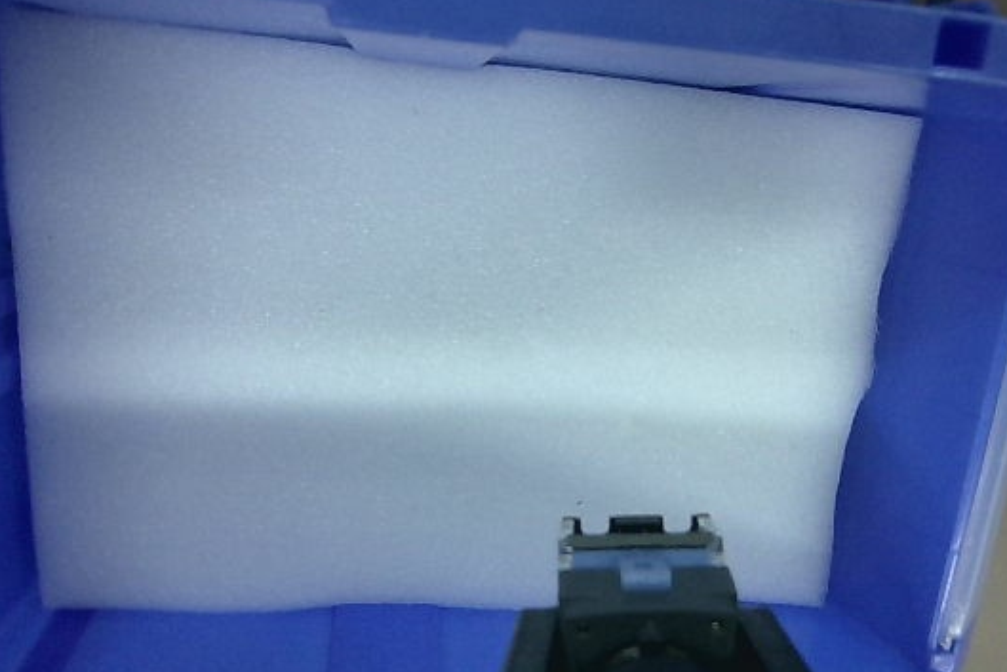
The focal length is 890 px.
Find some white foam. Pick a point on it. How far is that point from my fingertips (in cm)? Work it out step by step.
Where the fingertips would meet: pixel (643, 661), depth ≈ 16.0 cm
White foam: pixel (366, 318), depth ≈ 26.4 cm
Ahead = object depth - fingertip depth = 26.4 - 16.0 = 10.4 cm
Right of the fingertips ≈ -7.5 cm
Down from the fingertips ≈ -6.5 cm
Distance = √(ahead² + right² + down²) = √(10.4² + (-7.5)² + (-6.5)²) = 14.4 cm
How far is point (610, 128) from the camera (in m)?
0.260
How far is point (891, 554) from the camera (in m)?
0.293
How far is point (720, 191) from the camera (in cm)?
27.2
